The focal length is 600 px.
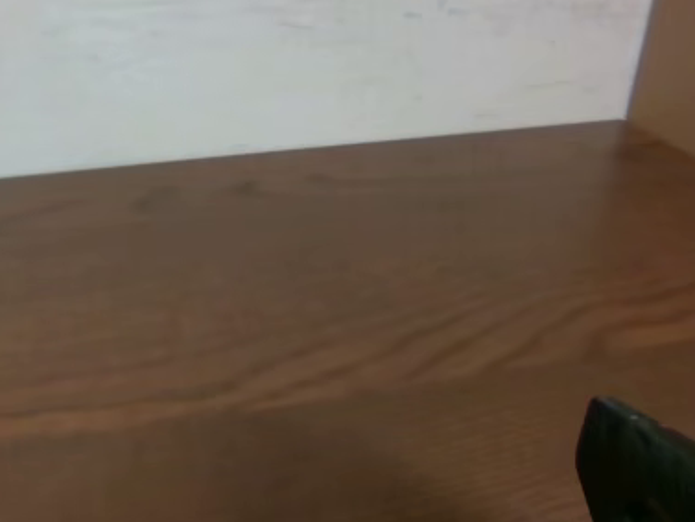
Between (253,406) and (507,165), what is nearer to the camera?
(253,406)

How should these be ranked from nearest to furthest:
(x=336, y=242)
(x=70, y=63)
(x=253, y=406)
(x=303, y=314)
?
(x=253, y=406), (x=303, y=314), (x=336, y=242), (x=70, y=63)

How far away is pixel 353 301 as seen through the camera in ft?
1.31

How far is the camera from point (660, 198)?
545 mm

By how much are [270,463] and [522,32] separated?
0.52 metres

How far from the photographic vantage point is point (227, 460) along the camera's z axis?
0.942ft

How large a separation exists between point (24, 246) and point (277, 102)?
27.3 cm

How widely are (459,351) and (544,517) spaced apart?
0.354ft

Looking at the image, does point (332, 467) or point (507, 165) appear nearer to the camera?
point (332, 467)

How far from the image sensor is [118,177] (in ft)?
1.78

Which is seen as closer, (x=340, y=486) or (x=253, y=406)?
(x=340, y=486)

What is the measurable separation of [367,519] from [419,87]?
46.3cm

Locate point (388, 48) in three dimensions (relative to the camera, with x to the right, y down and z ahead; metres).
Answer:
(0.038, -0.208, 0.588)

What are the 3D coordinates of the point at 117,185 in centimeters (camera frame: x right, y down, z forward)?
(-21.5, -7.0, 53.2)

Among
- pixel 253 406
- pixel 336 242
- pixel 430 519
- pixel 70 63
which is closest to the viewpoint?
pixel 430 519

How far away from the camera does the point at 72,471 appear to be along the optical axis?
276mm

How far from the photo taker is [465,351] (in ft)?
1.19

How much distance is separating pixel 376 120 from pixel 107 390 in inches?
16.04

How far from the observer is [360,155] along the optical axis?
60.2cm

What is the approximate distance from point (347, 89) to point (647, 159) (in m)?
0.30

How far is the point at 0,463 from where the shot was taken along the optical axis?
0.904 ft

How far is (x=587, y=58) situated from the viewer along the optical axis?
663 millimetres

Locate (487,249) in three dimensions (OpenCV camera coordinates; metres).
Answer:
(0.102, -0.009, 0.462)
